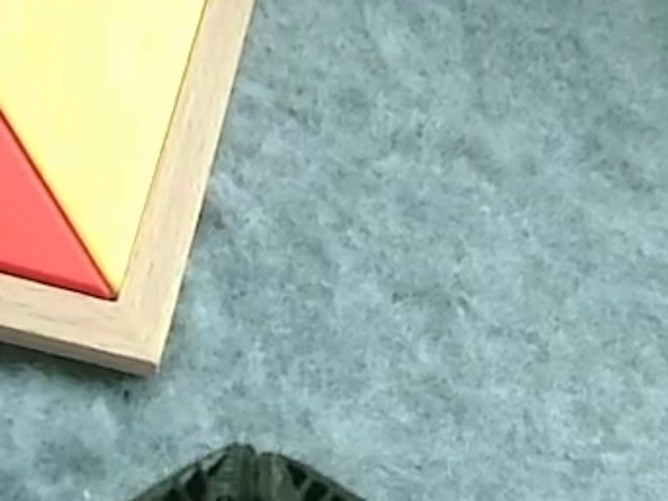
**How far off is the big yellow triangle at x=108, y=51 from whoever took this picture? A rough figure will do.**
18 centimetres

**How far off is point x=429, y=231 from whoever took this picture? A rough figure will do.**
19 centimetres

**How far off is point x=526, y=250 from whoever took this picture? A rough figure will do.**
20 centimetres

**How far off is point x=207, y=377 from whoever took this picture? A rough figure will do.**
16 centimetres

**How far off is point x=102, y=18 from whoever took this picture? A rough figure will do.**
18 centimetres

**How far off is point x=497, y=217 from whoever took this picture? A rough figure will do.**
20 centimetres

